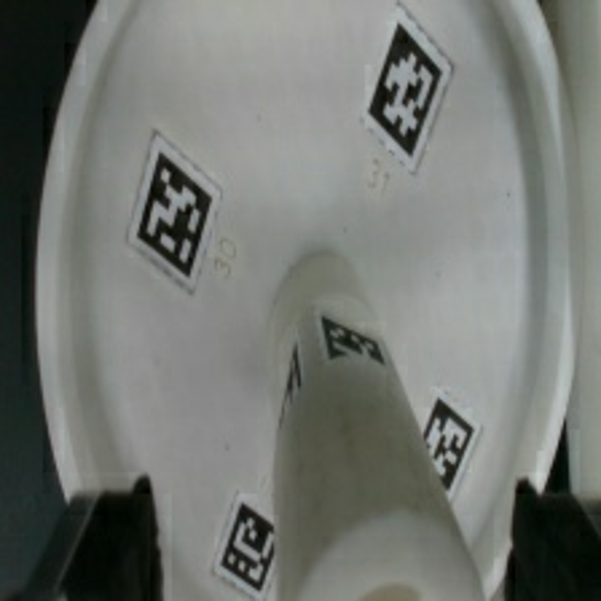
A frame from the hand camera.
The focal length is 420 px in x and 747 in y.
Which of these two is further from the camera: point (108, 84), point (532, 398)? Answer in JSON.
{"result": "point (532, 398)"}
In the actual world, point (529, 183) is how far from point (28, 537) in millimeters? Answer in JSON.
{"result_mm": 222}
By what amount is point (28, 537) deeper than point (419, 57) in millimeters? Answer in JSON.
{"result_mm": 26}
